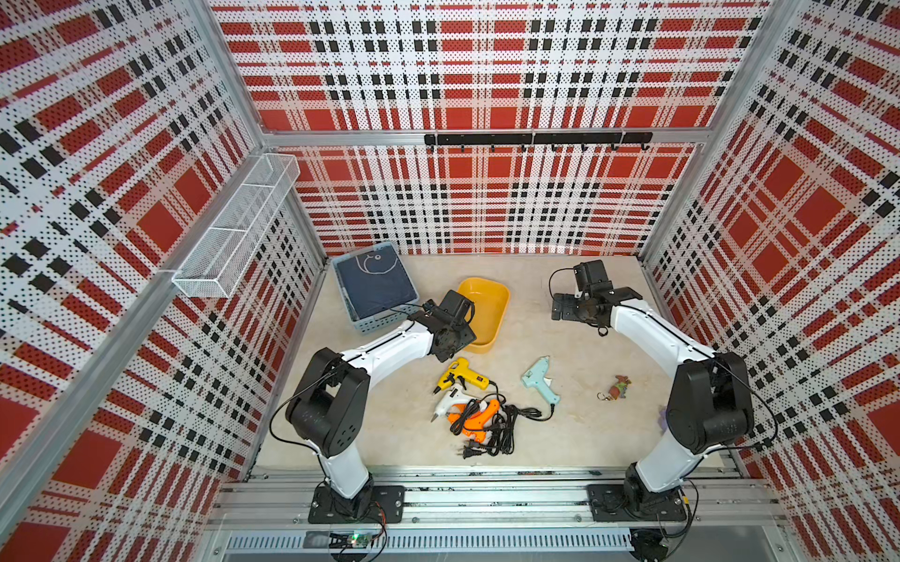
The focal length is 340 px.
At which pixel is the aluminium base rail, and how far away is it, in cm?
(447, 512), 74.2 cm
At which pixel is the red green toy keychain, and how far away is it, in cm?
(618, 390), 90.4 cm
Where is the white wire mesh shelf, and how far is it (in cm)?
(214, 268), 69.5 cm
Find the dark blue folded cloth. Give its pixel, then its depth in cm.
(373, 282), 108.2 cm
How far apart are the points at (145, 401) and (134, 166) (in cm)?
40.4
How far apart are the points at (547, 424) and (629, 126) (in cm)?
80.4
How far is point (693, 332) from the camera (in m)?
1.03
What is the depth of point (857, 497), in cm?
60.1
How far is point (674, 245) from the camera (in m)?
1.12
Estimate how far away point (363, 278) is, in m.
1.09
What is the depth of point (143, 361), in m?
0.60
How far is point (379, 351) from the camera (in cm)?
54.2
